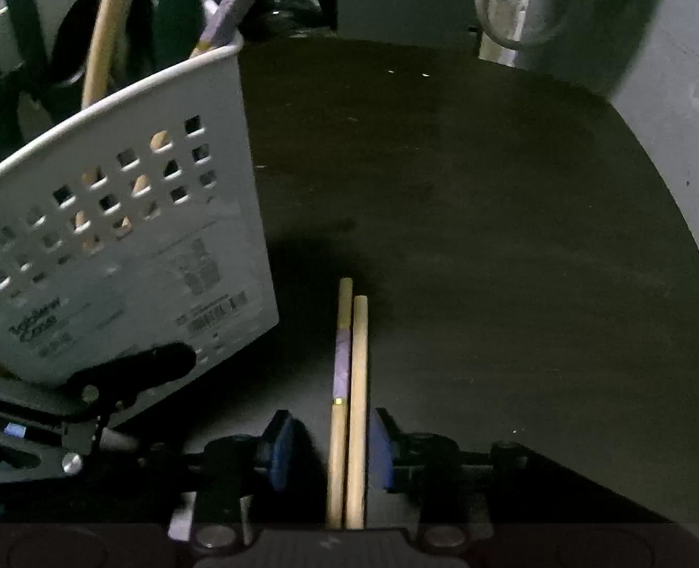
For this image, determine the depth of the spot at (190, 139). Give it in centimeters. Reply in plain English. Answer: I'd say 9.1cm.
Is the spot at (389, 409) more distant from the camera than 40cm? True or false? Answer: False.
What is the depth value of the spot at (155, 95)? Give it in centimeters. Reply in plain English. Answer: The camera is 7.4cm from the spot at (155, 95).
